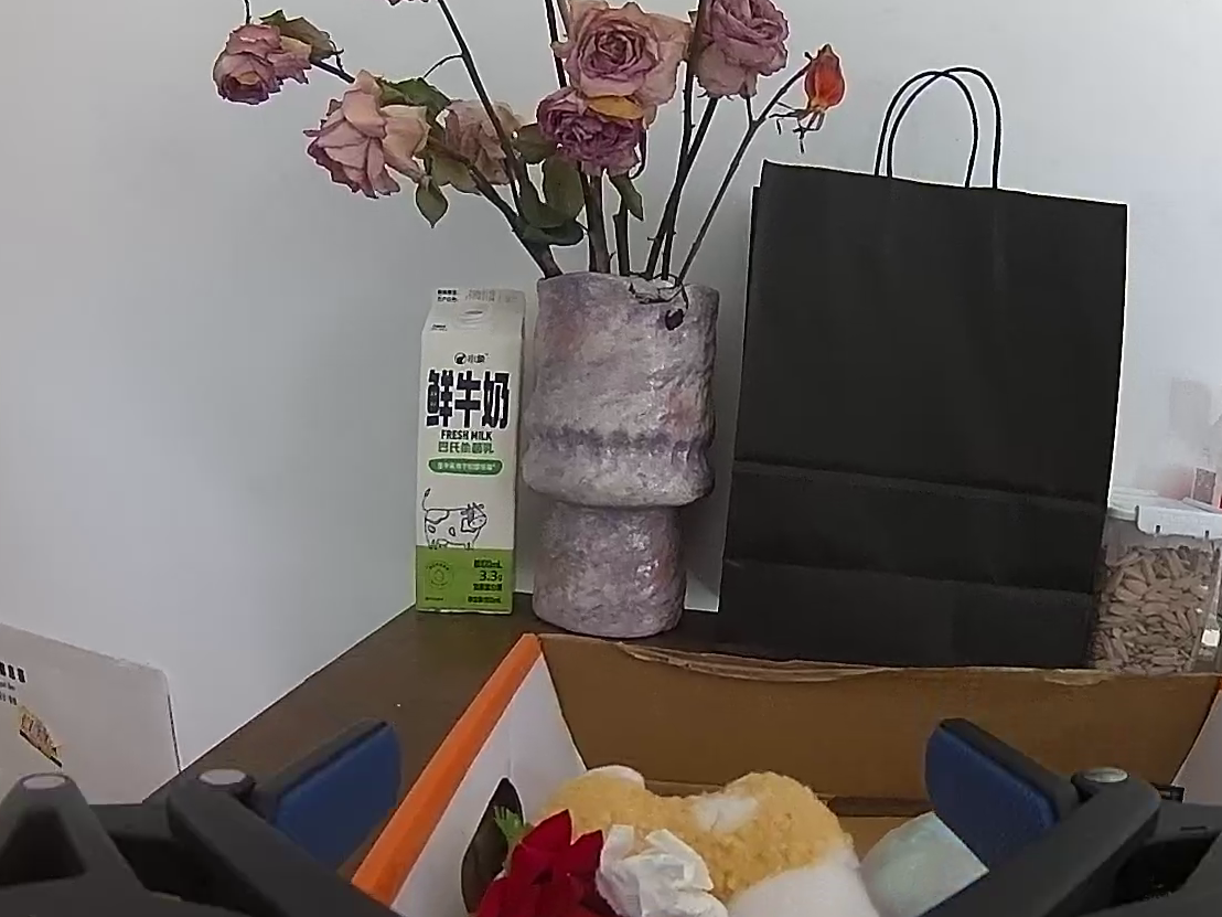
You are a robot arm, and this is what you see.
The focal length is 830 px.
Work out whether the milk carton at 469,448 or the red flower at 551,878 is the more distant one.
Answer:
The milk carton is farther.
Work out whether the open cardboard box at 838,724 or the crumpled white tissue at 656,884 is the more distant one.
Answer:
The open cardboard box is farther.
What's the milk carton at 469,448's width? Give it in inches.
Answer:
Something like 2.8 inches.
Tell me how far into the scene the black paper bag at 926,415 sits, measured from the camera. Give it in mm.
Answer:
Somewhere near 507 millimeters.
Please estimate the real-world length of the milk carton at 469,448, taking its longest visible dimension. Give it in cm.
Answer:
23.4 centimeters end to end.
